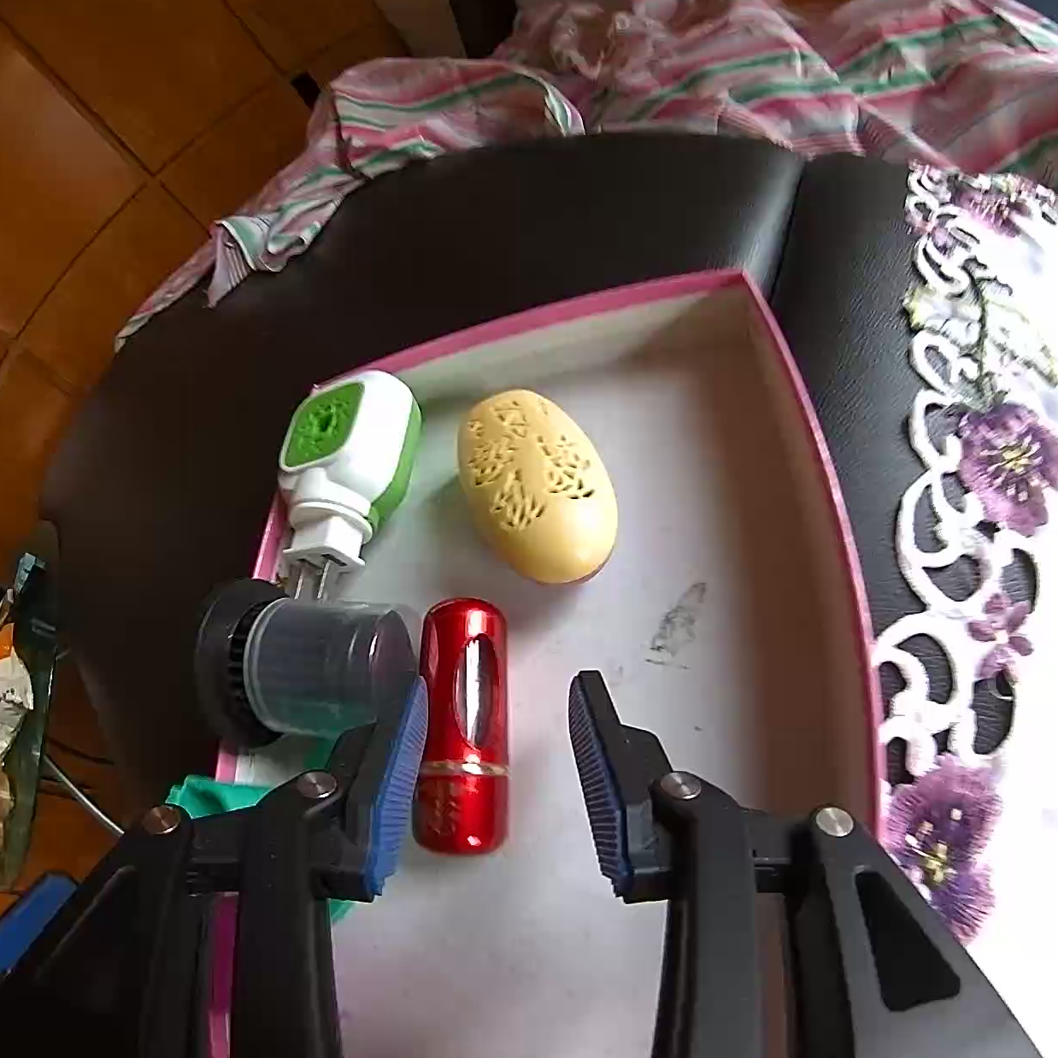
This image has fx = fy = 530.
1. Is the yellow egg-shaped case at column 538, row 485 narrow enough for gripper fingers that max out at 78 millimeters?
yes
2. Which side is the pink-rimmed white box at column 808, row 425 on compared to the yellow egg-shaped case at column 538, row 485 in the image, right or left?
right
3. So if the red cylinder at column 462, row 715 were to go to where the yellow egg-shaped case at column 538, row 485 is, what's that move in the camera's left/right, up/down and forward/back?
21 millimeters right, then 61 millimeters up, then 19 millimeters forward
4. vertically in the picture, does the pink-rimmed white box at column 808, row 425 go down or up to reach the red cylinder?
down
